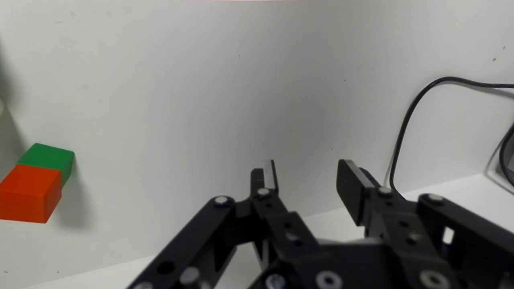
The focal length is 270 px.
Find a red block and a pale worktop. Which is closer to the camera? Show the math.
Red block: pixel (30, 192), depth: about 32.9 cm
Pale worktop: pixel (180, 88), depth: about 38.2 cm
Compare the depths: 32.9 < 38.2
Closer: red block
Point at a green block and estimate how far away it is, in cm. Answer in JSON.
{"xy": [48, 156], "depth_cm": 38.3}
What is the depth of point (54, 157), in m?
0.386
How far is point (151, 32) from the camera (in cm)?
33.9
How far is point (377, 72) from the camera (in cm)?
41.1
